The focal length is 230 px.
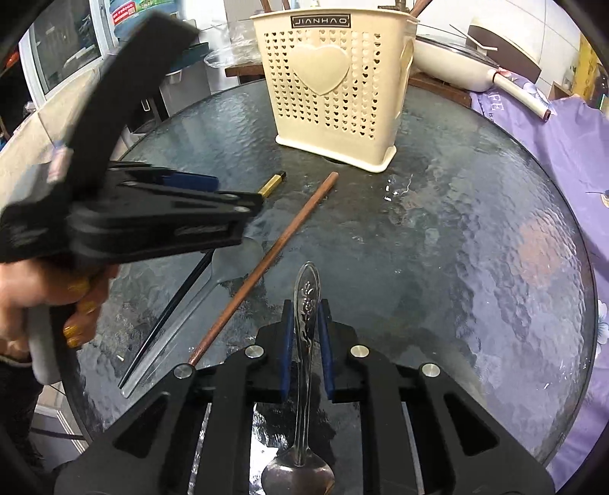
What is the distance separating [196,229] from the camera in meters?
0.094

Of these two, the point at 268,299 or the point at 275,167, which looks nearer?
the point at 268,299

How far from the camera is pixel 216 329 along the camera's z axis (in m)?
0.139

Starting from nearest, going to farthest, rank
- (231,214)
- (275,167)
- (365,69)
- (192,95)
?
1. (231,214)
2. (365,69)
3. (275,167)
4. (192,95)

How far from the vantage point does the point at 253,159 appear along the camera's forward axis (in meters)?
0.243

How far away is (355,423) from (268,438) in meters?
0.051

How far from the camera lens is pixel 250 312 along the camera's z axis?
5.77 inches

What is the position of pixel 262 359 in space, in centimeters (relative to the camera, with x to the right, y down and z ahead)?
(-1.4, 3.8, 7.2)

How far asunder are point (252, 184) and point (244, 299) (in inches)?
4.59

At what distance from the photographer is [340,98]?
6.78 inches

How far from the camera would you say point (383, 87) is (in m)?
0.144

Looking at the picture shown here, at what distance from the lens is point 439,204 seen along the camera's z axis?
190 mm

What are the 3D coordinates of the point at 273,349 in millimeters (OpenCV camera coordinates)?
(-11, 38, 80)

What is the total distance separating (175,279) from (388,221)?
177 mm

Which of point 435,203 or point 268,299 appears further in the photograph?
point 435,203

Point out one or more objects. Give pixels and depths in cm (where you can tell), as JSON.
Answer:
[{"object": "purple cloth", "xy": [506, 110]}, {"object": "blue jug", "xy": [129, 7]}, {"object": "cream holder", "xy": [335, 95], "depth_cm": 17.2}]

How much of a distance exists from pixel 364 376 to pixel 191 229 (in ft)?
0.286

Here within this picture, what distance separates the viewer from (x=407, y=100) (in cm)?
34.6
